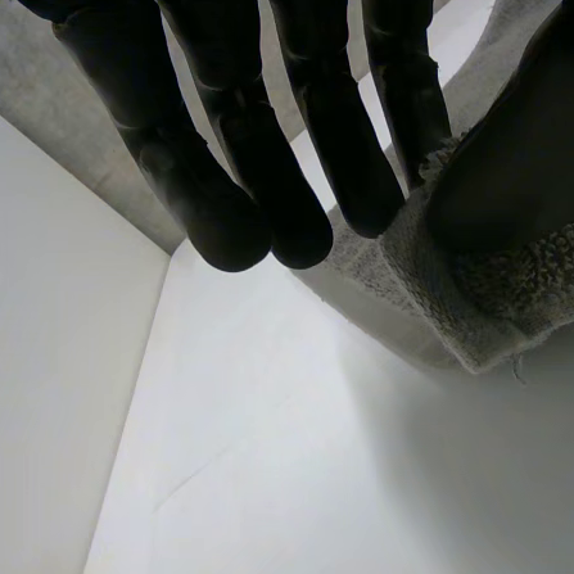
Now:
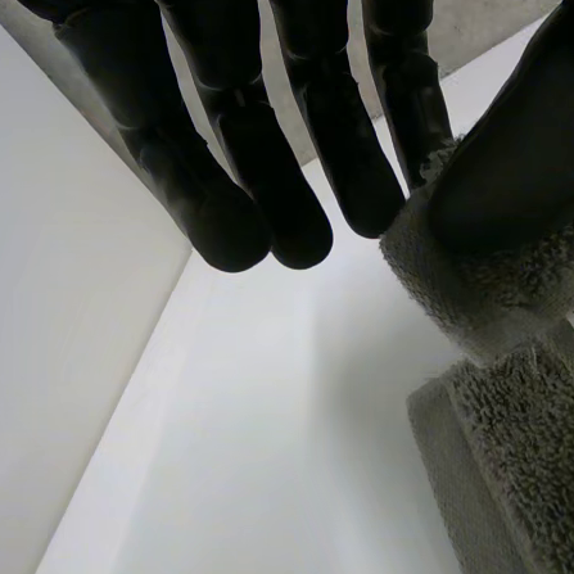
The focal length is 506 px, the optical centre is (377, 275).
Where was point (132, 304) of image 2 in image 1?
[138, 295]
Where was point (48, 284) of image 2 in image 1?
[85, 281]
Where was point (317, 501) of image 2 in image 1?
[267, 314]
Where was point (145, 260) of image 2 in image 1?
[139, 268]
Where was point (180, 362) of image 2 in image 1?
[182, 312]
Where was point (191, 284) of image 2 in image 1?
[176, 277]
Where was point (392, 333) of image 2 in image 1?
hidden
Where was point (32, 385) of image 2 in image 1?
[94, 335]
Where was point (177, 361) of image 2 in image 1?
[180, 312]
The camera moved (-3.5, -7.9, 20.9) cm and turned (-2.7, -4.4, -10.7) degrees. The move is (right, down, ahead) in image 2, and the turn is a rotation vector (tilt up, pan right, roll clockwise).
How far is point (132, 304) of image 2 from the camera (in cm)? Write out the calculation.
Same point in image 1: (138, 295)
Lens distortion: small
Without the rotation = (138, 295) rotated by (2.7, 4.4, 10.7) degrees = (186, 231)
Parallax in y = 231 - 304 = -73 px
Pixels from centre = 231 - 275 = -44 px
Depth = (focal length * move down - pixels from centre * move ahead) / parallax = (506 * (-7.9) - (-44) * 20.9) / (-73) = (-3997.4 - (-919.6)) / (-73) = -3077.8 / (-73) = 42.2 cm
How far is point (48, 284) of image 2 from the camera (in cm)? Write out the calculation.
Same point in image 1: (85, 281)
Lens distortion: small
Without the rotation = (85, 281) rotated by (2.7, 4.4, 10.7) degrees = (140, 209)
Parallax in x = 140 - 48 = 92 px
Pixels from centre = 140 - 377 = -237 px
Depth = (focal length * move right - pixels from centre * move ahead) / parallax = (506 * (-3.5) - (-237) * 20.9) / 92 = (-1771 - (-4953.3)) / 92 = 3182.3 / 92 = 34.6 cm
